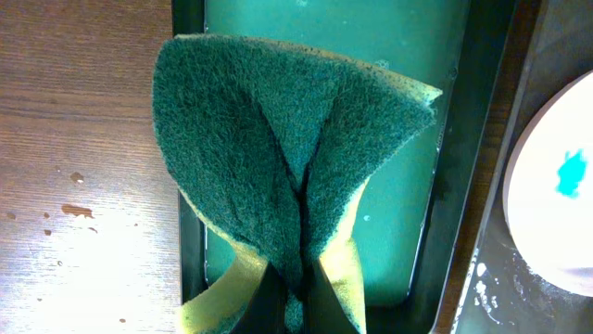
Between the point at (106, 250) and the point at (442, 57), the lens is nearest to the point at (442, 57).
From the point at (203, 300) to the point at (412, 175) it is eighteen centimetres.
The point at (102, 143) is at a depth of twenty-three centimetres.
